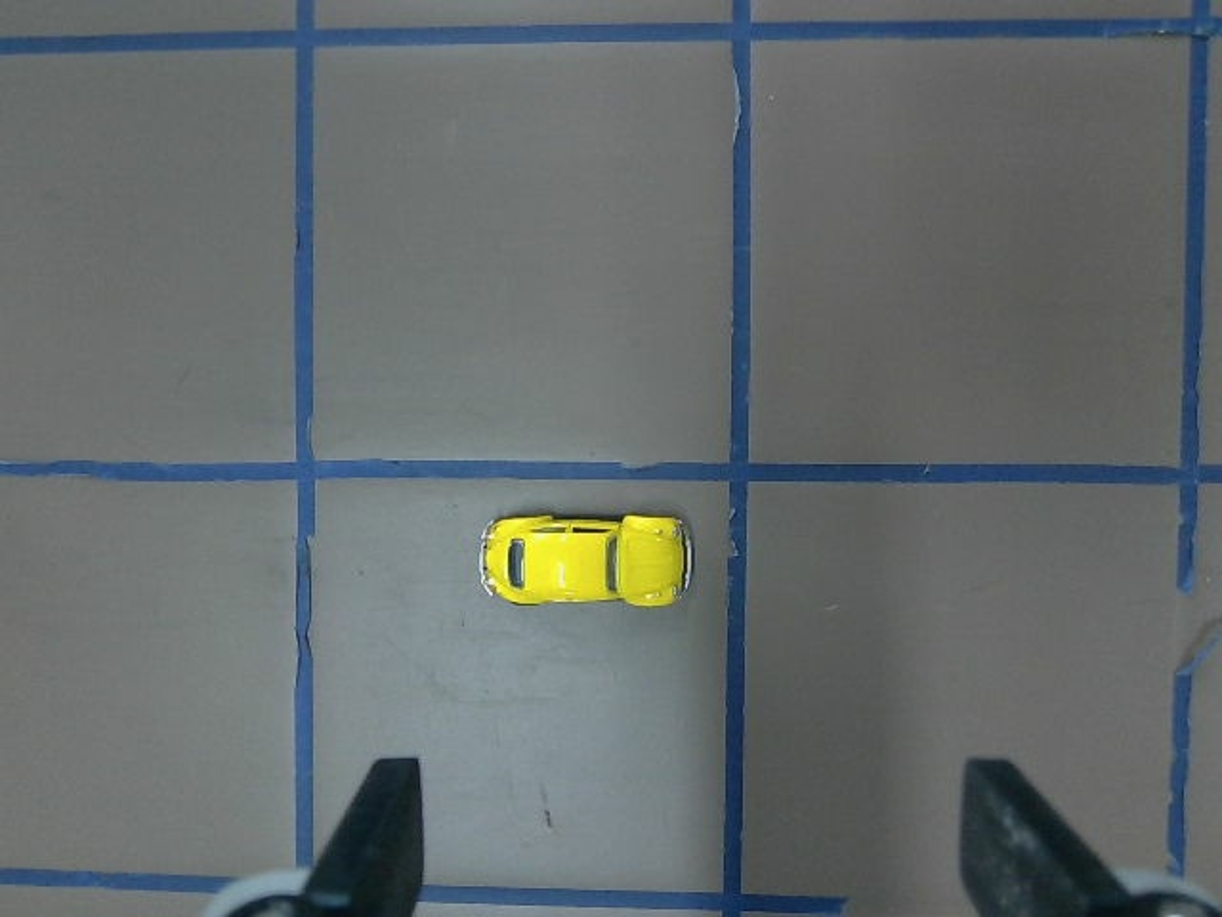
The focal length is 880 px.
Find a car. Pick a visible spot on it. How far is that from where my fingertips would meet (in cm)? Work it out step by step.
Where the fingertips would meet: at (684, 779), depth ≈ 16.0 cm
Car: at (587, 562), depth ≈ 45.6 cm
Forward = object depth - fingertip depth = 45.6 - 16.0 = 29.6 cm
Right of the fingertips ≈ -2.9 cm
Down from the fingertips ≈ -0.4 cm
Total distance = √(forward² + right² + down²) = √(29.6² + (-2.9)² + (-0.4)²) = 29.7 cm
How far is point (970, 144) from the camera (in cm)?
47.8
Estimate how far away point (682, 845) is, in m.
0.495
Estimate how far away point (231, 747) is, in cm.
50.3
